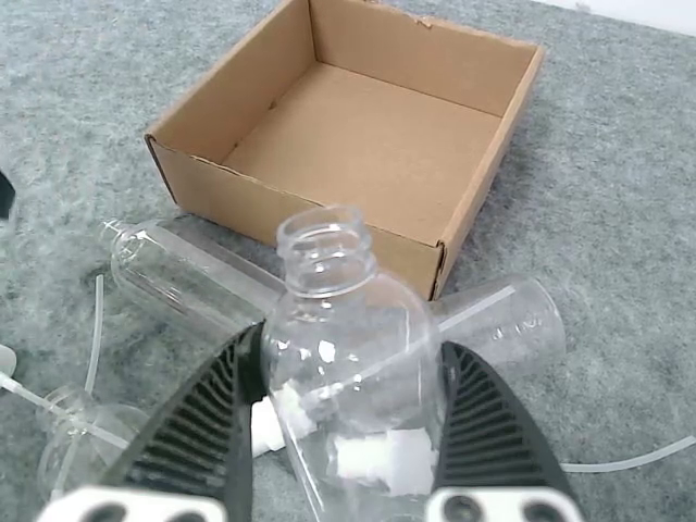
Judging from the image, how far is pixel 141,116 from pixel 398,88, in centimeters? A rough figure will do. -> 18 cm
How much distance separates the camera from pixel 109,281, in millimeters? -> 265 mm
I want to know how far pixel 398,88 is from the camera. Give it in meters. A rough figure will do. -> 0.34 m
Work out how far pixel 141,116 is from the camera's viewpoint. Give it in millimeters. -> 350 mm
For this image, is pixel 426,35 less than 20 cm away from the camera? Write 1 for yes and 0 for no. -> 0
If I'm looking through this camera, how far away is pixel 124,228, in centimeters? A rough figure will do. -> 29 cm
